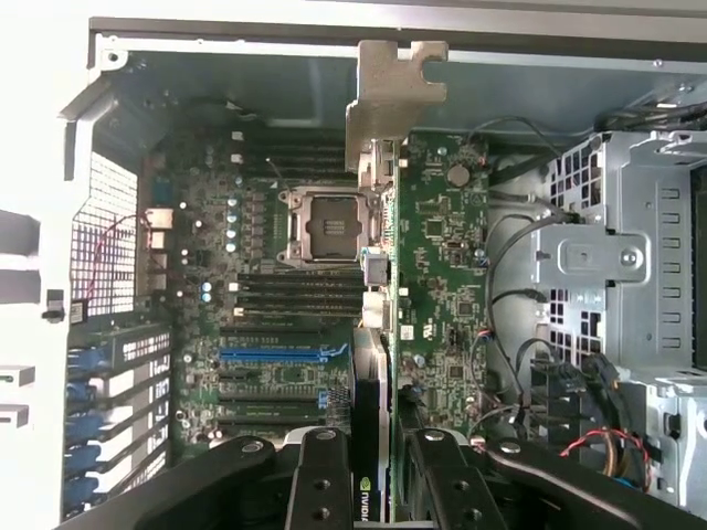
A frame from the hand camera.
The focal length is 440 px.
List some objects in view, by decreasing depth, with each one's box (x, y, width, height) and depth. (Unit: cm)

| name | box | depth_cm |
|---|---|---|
| black cable | [489, 190, 77, 25] | 42.0 |
| black cable | [489, 152, 68, 34] | 41.9 |
| black cable | [492, 288, 56, 17] | 41.4 |
| green motherboard | [152, 127, 335, 335] | 39.2 |
| black cable | [485, 214, 82, 181] | 33.6 |

